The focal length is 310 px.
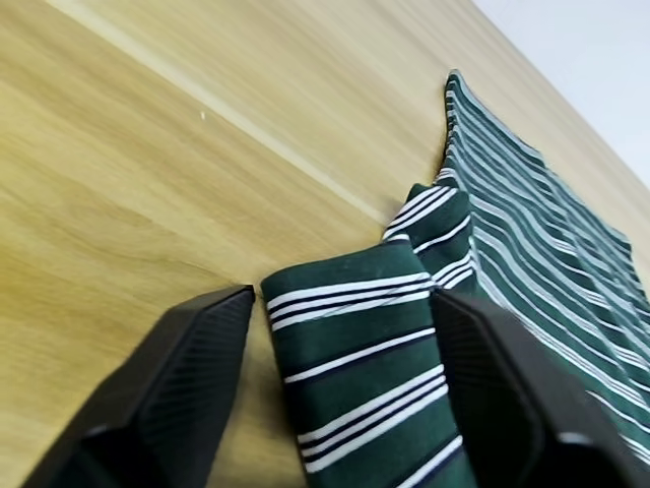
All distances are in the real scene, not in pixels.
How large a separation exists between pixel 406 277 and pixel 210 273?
7.7cm

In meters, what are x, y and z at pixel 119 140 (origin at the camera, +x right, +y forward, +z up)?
(-0.068, 0.100, 0.040)

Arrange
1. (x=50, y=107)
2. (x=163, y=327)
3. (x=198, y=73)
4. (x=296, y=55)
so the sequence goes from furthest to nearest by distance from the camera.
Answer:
(x=296, y=55)
(x=198, y=73)
(x=50, y=107)
(x=163, y=327)

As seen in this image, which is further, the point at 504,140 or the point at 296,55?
the point at 504,140

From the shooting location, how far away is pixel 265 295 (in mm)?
104

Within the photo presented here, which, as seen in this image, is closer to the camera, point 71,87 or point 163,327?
point 163,327

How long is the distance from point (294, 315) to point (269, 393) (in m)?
0.03

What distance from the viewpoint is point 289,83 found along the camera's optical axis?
0.17 metres

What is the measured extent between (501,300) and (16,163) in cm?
21.2

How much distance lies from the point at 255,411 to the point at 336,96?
174 millimetres

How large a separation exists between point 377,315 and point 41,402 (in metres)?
0.10

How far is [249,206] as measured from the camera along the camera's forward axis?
4.61 inches

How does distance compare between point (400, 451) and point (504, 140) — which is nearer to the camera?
point (400, 451)

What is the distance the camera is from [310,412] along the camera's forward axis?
93 millimetres

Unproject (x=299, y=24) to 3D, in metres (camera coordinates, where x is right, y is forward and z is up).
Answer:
(-0.020, 0.197, 0.153)

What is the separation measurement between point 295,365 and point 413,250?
0.08 metres

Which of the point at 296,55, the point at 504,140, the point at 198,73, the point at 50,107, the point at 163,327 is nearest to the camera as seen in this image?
the point at 163,327

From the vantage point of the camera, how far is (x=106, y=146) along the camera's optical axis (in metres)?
0.10

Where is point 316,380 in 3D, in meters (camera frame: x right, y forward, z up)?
(-0.005, 0.097, -0.037)

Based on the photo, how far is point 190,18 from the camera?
14.3cm

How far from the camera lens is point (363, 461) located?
9.4cm

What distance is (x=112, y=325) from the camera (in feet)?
0.26

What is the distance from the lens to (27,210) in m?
0.08
